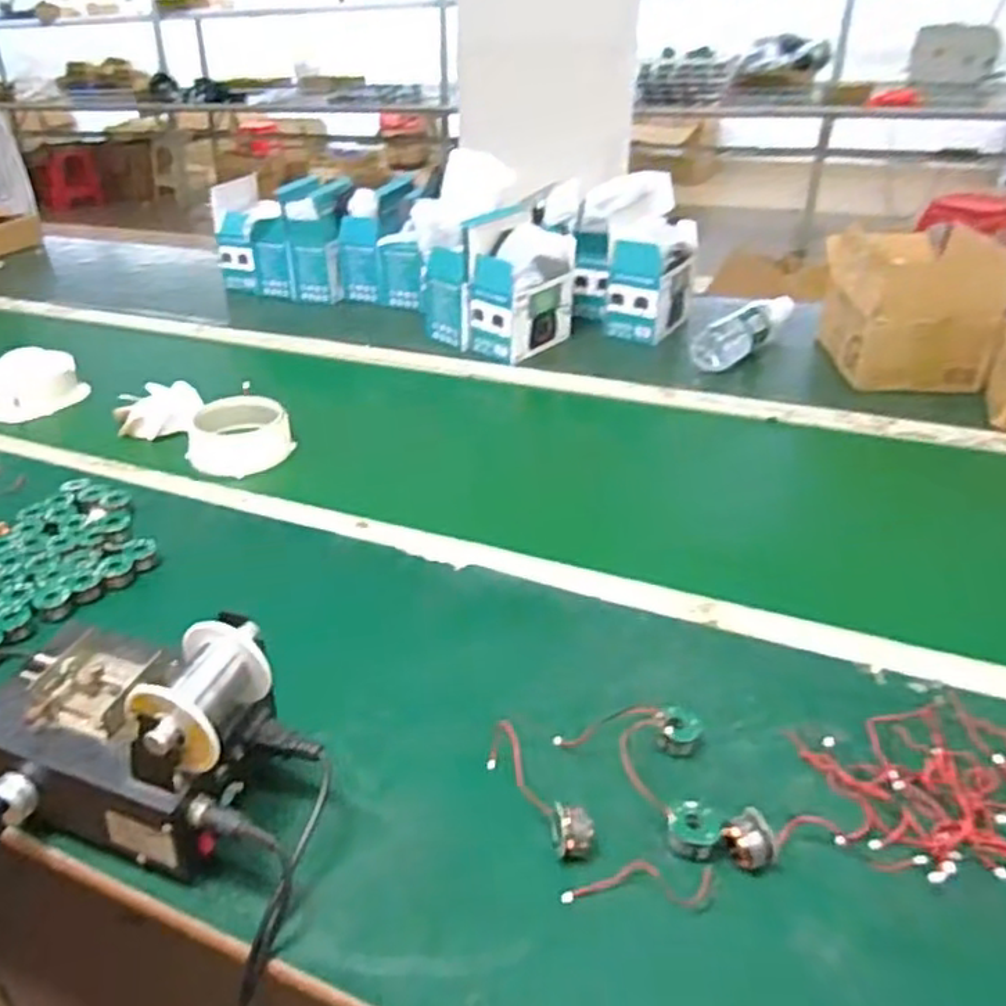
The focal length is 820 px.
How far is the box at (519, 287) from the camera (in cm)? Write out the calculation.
Opposite edges: (511, 210), (510, 365)
Actual size ≈ 23.4 cm
Size in pixels = √((511 - 510)² + (365 - 210)²) = 155 px
Depth = focal length × actual size / size in pixels = 820 × 23.4 / 155 = 123.8 cm
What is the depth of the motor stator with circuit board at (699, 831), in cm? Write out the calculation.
Opposite edges: (696, 801), (696, 862)
Actual size ≈ 3.9 cm
Size in pixels = 862 - 801 = 61 px
Depth = focal length × actual size / size in pixels = 820 × 3.9 / 61 = 52.4 cm
